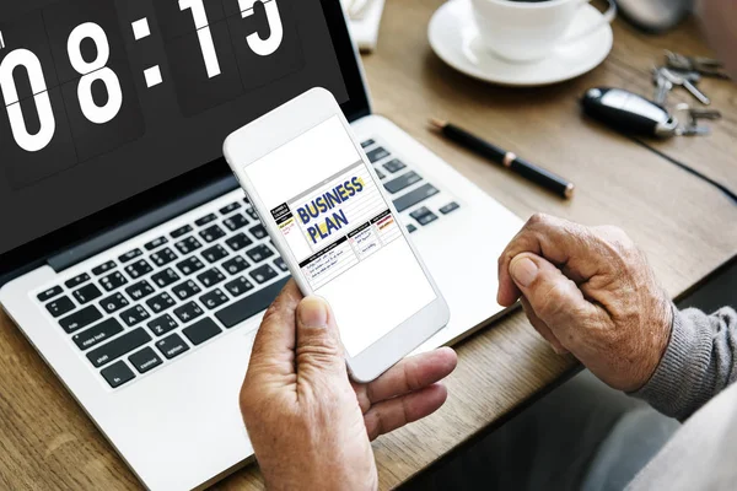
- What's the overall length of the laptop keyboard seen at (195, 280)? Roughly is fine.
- Approximately 23 cm.
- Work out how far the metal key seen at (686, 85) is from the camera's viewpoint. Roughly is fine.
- Somewhere near 94 cm.
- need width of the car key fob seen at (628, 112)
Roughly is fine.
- About 3 cm.
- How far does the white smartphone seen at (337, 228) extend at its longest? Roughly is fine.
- I'd put the white smartphone seen at (337, 228) at 15 cm.
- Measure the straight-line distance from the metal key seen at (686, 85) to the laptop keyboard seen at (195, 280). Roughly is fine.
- About 41 cm.
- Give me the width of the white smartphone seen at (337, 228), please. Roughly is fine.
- Probably around 7 cm.
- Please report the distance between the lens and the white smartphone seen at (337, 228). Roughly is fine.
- It's roughly 70 cm from the lens.
